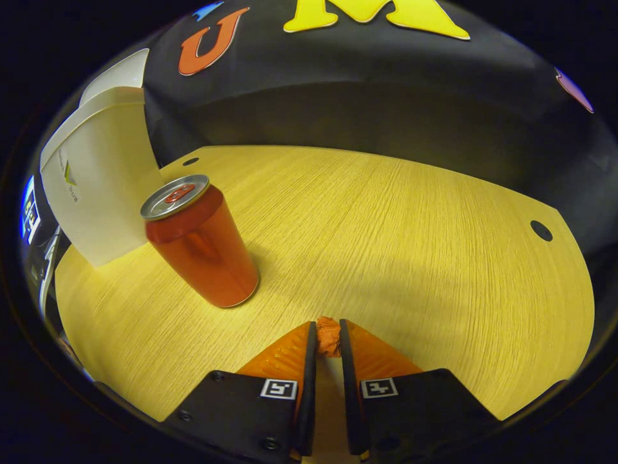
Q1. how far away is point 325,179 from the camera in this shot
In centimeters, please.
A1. 32.8 centimeters.

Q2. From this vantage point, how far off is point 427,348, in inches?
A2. 4.6 inches.

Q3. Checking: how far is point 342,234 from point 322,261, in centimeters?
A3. 4.7 centimeters.

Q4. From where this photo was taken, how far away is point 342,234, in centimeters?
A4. 22.6 centimeters.

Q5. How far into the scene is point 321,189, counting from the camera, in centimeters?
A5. 30.4 centimeters.

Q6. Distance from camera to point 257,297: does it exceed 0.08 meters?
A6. Yes.

